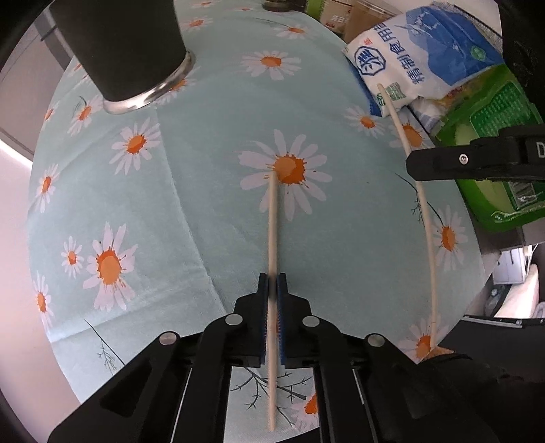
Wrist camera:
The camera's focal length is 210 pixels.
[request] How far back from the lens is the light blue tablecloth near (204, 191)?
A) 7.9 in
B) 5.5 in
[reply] B
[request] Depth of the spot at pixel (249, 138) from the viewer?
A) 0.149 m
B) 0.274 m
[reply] A
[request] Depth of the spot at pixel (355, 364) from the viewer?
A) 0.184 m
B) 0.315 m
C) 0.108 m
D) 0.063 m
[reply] D
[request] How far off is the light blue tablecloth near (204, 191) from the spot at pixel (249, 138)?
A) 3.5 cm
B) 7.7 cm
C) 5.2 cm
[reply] C
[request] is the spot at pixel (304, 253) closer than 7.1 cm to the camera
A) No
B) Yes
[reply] A
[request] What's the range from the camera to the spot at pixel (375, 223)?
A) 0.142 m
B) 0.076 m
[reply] A
